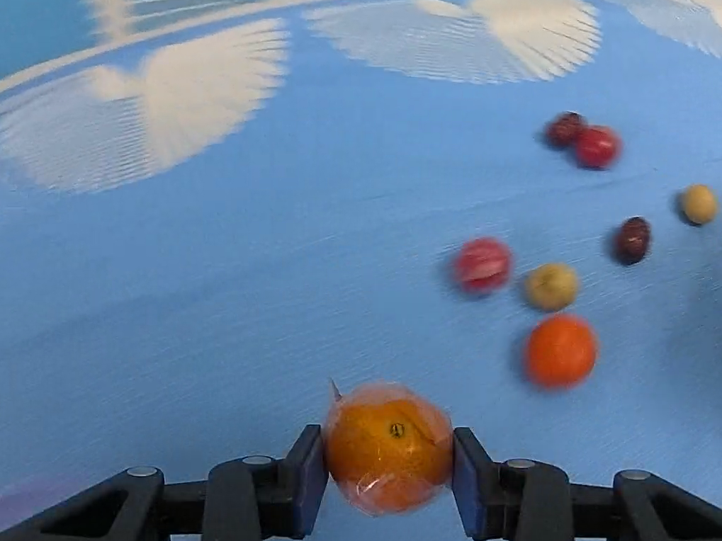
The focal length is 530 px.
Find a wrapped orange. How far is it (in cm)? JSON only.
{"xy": [389, 453], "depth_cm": 12.1}
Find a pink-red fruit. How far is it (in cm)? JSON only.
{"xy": [481, 265], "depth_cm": 27.7}
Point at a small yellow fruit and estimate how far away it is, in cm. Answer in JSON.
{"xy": [698, 204], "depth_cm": 30.7}
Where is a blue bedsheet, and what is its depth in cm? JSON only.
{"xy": [194, 298], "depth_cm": 29.2}
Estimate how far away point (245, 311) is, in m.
0.287
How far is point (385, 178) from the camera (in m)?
0.333
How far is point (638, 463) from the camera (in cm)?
23.9
